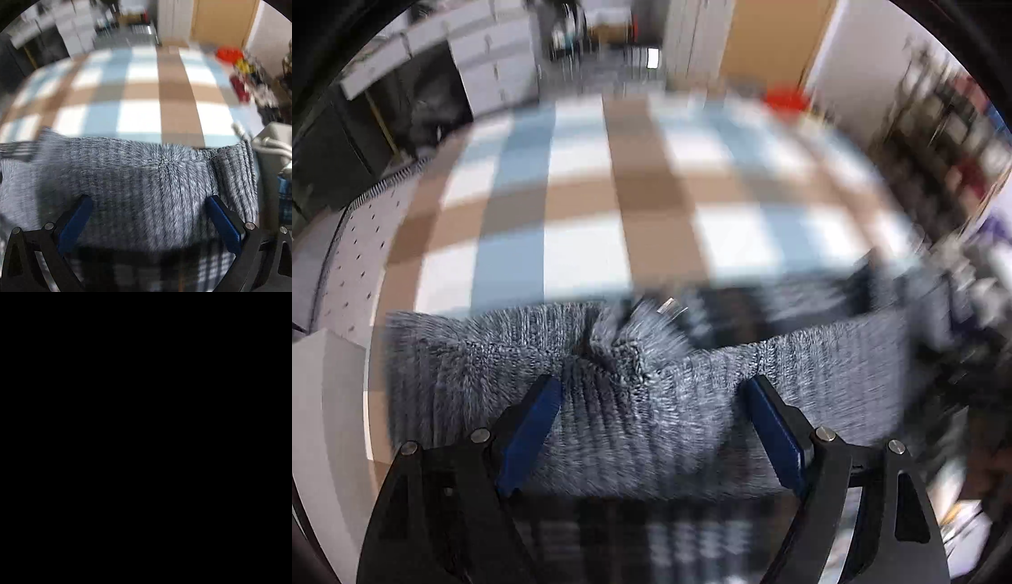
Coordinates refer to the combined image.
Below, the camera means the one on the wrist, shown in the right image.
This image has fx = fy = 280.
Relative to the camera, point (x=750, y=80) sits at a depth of 128.9 centimetres.
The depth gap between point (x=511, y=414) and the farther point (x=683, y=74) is 79.7 centimetres.
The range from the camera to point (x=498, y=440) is 6.7 centimetres.
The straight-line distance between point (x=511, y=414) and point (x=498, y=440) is 1.4 centimetres.
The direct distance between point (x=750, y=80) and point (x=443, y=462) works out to 210.2 centimetres.
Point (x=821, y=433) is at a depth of 7.1 centimetres.
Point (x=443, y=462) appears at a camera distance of 5.4 centimetres.
